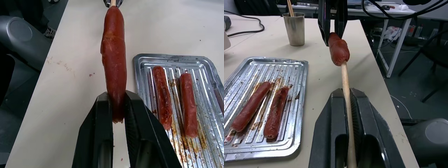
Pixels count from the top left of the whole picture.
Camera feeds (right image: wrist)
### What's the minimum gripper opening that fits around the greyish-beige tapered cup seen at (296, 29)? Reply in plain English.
Measured across, the greyish-beige tapered cup seen at (296, 29) comes to 2.0 inches.

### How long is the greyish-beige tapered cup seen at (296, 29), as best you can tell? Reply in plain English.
At full length, the greyish-beige tapered cup seen at (296, 29) measures close to 3.2 inches.

